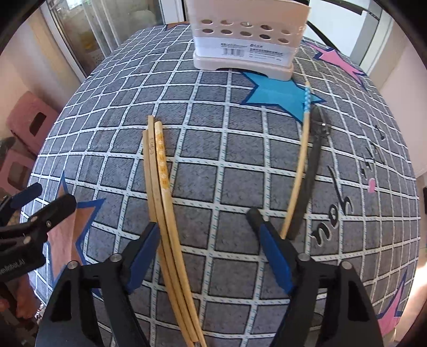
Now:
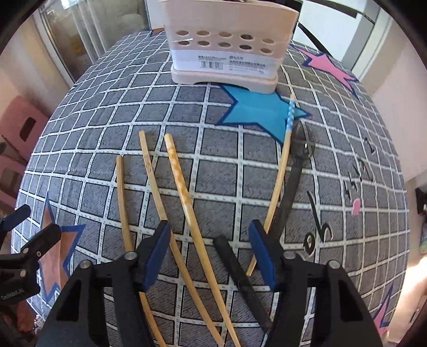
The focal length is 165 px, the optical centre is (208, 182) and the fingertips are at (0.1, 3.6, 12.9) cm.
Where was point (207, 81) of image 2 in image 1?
[228, 67]
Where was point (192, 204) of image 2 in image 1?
[222, 172]
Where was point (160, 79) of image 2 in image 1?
[182, 65]
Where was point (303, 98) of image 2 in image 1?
[316, 86]
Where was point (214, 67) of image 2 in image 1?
[235, 54]
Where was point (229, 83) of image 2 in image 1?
[249, 70]
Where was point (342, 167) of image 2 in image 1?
[356, 148]
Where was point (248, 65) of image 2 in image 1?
[266, 53]
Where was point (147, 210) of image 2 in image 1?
[175, 180]
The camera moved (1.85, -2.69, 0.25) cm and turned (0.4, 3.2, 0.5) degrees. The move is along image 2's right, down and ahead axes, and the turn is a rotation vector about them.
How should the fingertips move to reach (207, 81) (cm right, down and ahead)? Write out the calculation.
Same point in image 1: (228, 67)
Lens distortion: too large to triangulate
Depth ≈ 19.3 cm
Right of the camera ≈ -0.2 cm
Down from the camera ≈ -13.8 cm
Offset = (right, down, depth) - fingertips = (-0.2, -13.8, 19.3) - (0.1, 3.6, 12.9) = (-0.3, -17.4, 6.4) cm
Would closing now pinch that exact spot? no
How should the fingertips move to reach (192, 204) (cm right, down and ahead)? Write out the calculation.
Same point in image 1: (222, 172)
Lens distortion: small
Without the rotation = (222, 172) rotated by (-0.4, -3.2, -0.5) degrees = (213, 173)
Shift in y = 173 - 204 = -31 px
Pixels from centre = 173 - 182 = -9 px
Depth = (focal length × move down - pixels from centre × move ahead) / shift = (165 × (-2.69) - (-9) × 0.25) / (-31) = (-443.85 - (-2.25)) / (-31) = -441.6 / (-31) = 14.2 cm
Right of the camera = (x - centre x) × depth / focal length = (192 - 208) × 14.2 / 165 = -1.4 cm
Down from the camera = (y - centre y) × depth / focal length = (204 - 182) × 14.2 / 165 = 1.9 cm
Offset = (right, down, depth) - fingertips = (-1.4, 1.9, 14.2) - (0.1, 3.6, 12.9) = (-1.5, -1.7, 1.3) cm
Would closing now pinch that exact spot? no
